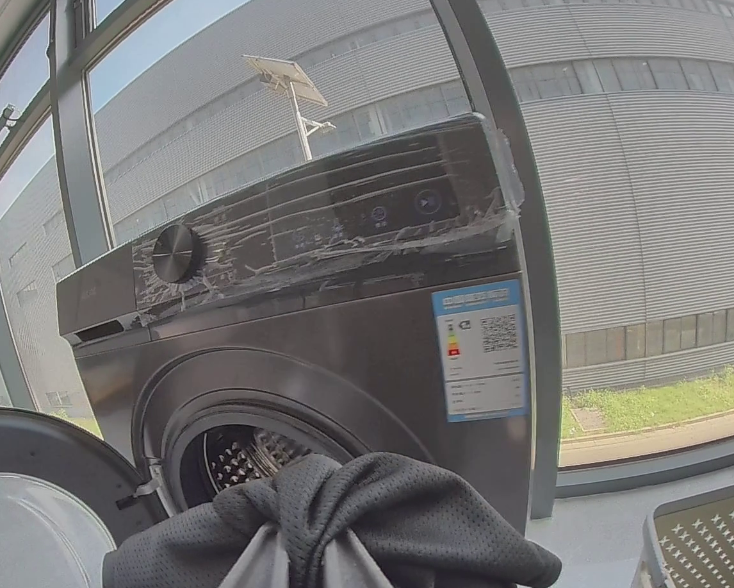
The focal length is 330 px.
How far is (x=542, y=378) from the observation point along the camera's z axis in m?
0.73

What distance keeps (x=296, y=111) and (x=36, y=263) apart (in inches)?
64.20

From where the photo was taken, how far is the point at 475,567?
0.222ft

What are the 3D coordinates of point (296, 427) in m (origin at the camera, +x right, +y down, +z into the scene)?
(-0.066, 0.131, 0.305)

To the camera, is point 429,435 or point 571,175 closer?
point 429,435

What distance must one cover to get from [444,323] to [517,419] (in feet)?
0.33

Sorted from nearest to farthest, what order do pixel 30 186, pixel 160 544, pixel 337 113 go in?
pixel 160 544 → pixel 337 113 → pixel 30 186

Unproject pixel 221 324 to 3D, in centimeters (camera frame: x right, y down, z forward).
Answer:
(-13.9, 2.7, 30.1)

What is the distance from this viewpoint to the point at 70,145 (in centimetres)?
100.8

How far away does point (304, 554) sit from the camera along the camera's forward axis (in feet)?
0.19

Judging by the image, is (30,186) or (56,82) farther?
(30,186)

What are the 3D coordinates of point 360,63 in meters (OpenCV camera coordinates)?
(0.008, -0.660, 0.875)

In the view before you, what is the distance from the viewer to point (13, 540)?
0.620 ft

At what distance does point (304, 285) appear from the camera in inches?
10.82

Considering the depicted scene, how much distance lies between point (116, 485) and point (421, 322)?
44.3 centimetres

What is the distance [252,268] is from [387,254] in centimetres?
11.7

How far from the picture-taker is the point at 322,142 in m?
0.92

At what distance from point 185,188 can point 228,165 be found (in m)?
0.20

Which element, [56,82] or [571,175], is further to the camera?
[56,82]

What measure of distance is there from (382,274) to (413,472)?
0.19 m

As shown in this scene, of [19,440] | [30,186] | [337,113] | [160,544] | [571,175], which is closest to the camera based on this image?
[160,544]

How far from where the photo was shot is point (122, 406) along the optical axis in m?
0.36

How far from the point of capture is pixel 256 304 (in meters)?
0.29
